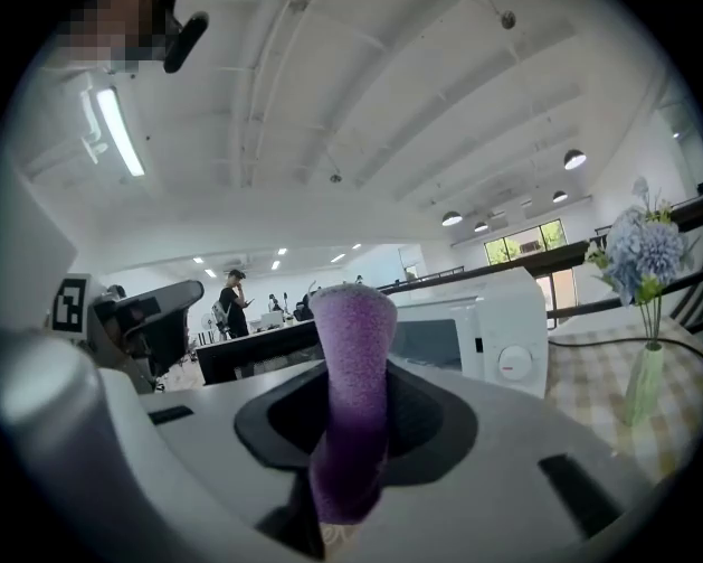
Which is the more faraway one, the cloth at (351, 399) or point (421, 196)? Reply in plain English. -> The farther one is point (421, 196).
